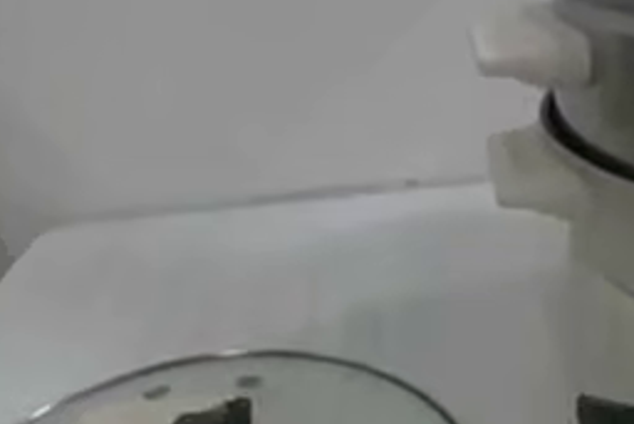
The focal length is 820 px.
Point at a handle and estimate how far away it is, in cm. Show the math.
Location: (528, 45)
Edges: (471, 47), (588, 47)
Span in pixels = 588 - 471 = 117 px
True span ~ 4.9 cm
Depth = focal length * true span / span in pixels = 820 * 4.9 / 117 = 34.3 cm
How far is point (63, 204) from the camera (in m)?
0.730
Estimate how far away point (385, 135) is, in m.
0.704
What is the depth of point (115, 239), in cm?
69.1
